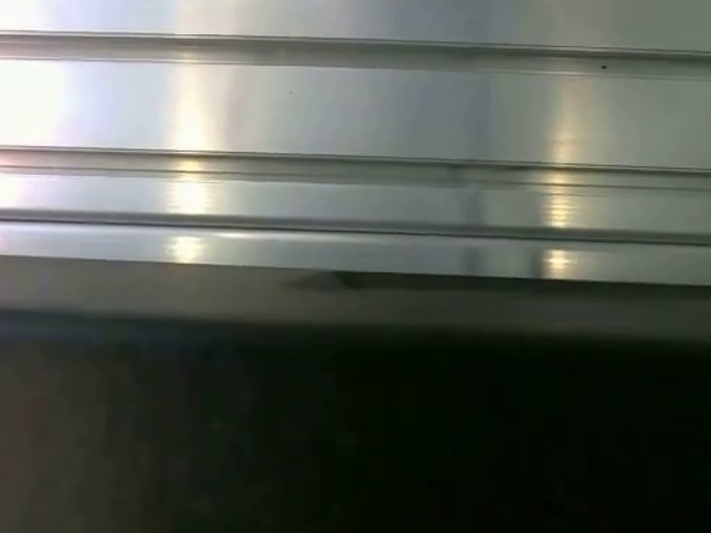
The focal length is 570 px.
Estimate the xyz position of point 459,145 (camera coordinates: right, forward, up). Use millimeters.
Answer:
(38, 206, 44)

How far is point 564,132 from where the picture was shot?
0.678 ft

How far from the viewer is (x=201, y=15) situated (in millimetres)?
199

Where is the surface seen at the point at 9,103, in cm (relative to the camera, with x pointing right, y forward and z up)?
(-12.7, 20.1, 6.0)

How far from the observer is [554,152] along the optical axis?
0.207 metres

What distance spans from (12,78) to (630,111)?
226 mm

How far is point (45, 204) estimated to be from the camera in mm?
209

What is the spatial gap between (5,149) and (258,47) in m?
0.101

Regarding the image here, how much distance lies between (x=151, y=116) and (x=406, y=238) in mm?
104

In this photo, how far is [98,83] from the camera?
20.2 centimetres

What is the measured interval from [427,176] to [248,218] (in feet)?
0.225

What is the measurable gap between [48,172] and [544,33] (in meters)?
0.189

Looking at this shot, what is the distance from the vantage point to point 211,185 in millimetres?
210

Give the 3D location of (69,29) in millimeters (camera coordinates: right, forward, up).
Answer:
(-103, 198, 86)

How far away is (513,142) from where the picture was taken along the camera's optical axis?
0.206 meters

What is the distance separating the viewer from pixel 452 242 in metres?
0.213

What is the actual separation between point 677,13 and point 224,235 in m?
0.182

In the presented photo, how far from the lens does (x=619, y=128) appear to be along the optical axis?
0.679 feet
